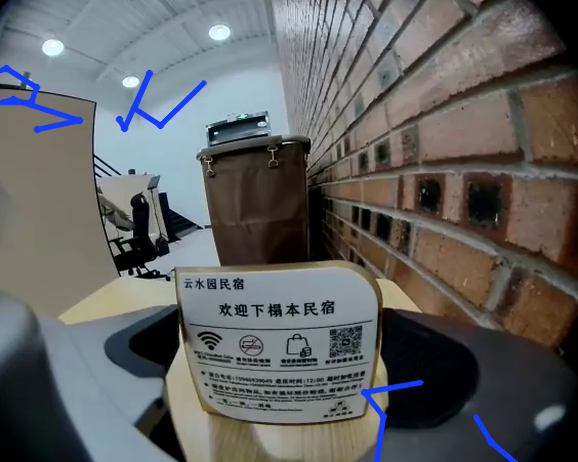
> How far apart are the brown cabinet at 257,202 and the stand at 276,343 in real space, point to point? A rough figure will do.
Looks like 0.5 meters.
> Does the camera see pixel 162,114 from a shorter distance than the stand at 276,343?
Nope
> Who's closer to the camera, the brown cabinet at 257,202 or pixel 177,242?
The brown cabinet at 257,202, by the look of it.
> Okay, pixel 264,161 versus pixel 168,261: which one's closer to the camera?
That's pixel 264,161.
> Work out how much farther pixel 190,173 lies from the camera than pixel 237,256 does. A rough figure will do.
By about 3.5 meters.
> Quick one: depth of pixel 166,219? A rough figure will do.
It's roughly 3.1 meters from the lens.
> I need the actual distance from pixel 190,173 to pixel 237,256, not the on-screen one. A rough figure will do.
About 4.8 meters.
